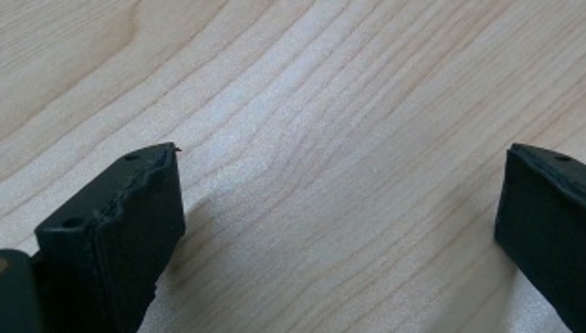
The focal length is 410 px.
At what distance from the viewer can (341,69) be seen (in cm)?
12.3

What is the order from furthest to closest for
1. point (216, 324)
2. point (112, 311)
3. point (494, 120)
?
point (494, 120) → point (216, 324) → point (112, 311)

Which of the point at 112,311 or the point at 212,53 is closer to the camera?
the point at 112,311

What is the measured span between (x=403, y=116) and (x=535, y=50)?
49mm

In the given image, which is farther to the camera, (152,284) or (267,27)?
(267,27)

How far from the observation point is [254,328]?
0.303 feet

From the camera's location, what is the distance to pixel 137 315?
7.3cm

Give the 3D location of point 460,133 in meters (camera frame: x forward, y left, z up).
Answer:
(0.112, -0.046, 0.009)

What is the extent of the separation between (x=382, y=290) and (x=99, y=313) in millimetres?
60

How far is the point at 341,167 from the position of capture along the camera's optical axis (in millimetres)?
109

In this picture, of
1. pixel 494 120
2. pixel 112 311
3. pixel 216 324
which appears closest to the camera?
pixel 112 311

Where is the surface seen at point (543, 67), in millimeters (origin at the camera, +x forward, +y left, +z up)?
(121, -76, 30)

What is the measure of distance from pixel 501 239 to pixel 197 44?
10.2 cm

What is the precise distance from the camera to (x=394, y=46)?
0.13 m

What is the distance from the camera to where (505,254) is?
9.7cm

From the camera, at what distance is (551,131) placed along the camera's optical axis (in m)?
0.11

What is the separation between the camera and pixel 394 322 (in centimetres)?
9.1

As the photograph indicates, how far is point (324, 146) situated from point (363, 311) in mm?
44

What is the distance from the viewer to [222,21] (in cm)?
13.2

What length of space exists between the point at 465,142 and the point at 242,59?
0.227 ft

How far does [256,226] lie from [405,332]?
0.04 meters

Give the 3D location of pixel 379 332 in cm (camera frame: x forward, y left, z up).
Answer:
(9.1, -2.0, -3.7)

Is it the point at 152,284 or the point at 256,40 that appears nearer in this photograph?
the point at 152,284
